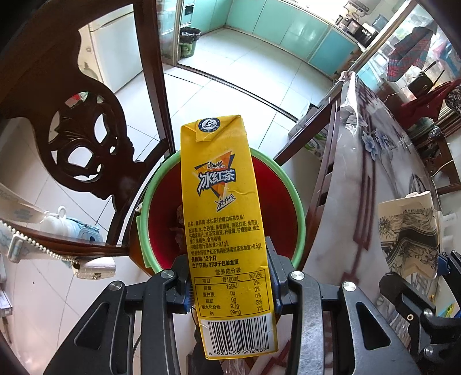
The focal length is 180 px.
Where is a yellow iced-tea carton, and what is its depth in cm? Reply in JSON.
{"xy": [222, 219], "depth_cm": 7.9}
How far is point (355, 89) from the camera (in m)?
0.35
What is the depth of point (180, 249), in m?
0.38
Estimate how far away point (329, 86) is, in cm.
170.7
